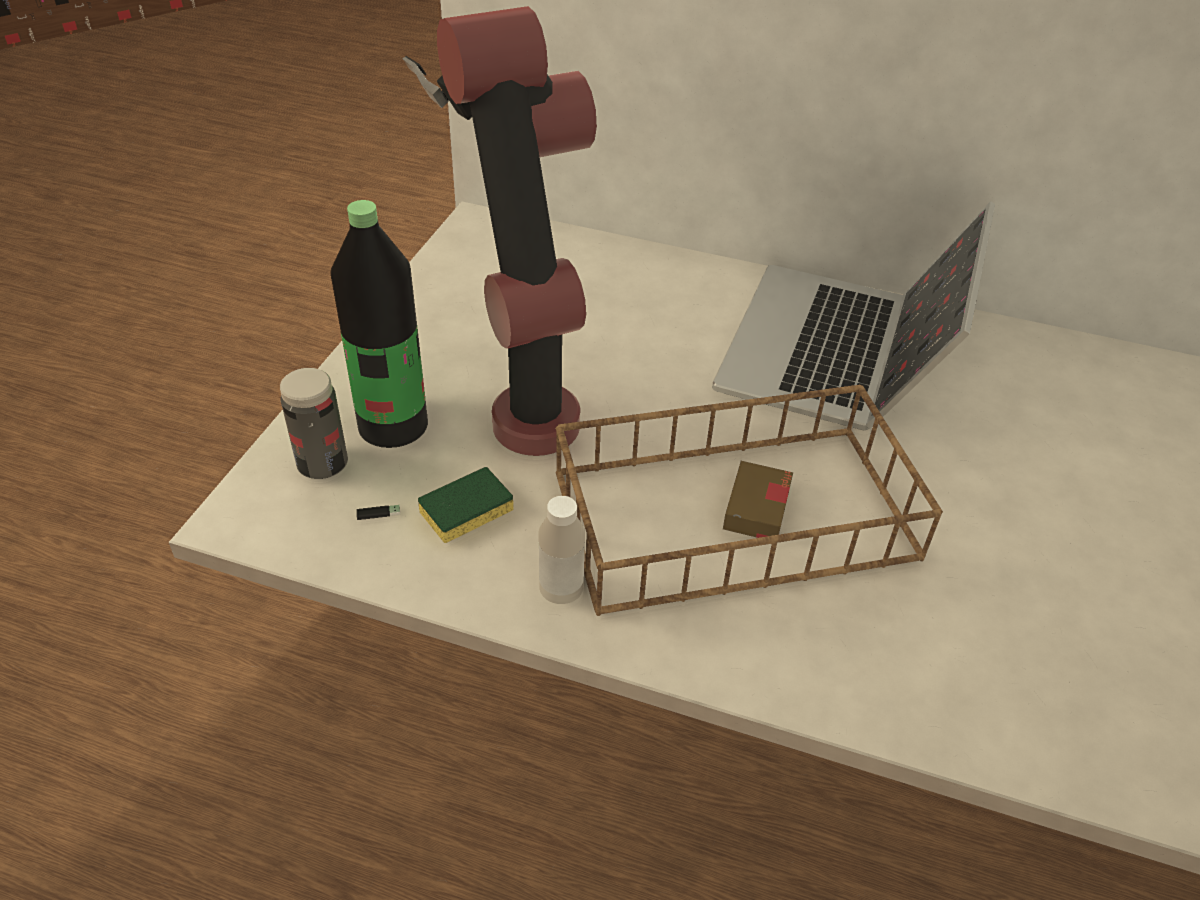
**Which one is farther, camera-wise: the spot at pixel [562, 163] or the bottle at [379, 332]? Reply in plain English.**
That would be the spot at pixel [562, 163].

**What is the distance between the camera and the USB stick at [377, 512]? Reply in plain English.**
It's 3.9 ft away.

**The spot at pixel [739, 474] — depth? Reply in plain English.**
4.0 ft or so.

